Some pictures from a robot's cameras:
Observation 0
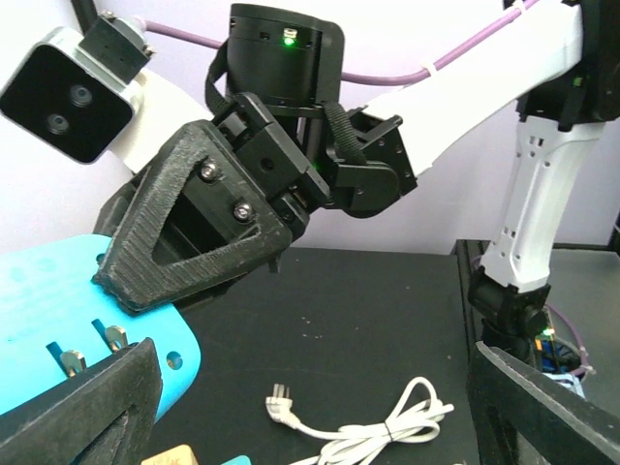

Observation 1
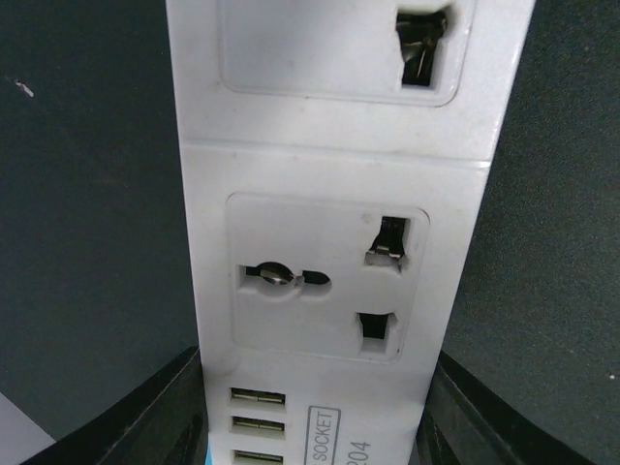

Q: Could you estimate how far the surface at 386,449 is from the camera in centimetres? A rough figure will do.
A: Looks like 9 centimetres.
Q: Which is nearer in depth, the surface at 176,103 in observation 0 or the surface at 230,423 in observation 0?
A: Pretty sure it's the surface at 176,103 in observation 0.
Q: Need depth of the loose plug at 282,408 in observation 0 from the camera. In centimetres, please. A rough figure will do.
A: Maybe 49 centimetres.
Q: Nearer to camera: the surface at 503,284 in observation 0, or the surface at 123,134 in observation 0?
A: Closer: the surface at 123,134 in observation 0
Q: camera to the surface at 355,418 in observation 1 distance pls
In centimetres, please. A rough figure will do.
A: 9 centimetres.
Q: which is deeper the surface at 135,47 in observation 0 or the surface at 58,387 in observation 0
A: The surface at 135,47 in observation 0, it's more distant.
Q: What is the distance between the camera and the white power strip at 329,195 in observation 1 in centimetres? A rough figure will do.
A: Roughly 7 centimetres.
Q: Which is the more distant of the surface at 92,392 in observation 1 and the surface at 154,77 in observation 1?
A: The surface at 92,392 in observation 1 is the farther one.
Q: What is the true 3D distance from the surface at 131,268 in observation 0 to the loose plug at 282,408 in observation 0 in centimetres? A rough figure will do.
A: I get 44 centimetres.
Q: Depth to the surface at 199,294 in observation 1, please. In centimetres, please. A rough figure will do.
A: It's 8 centimetres away.
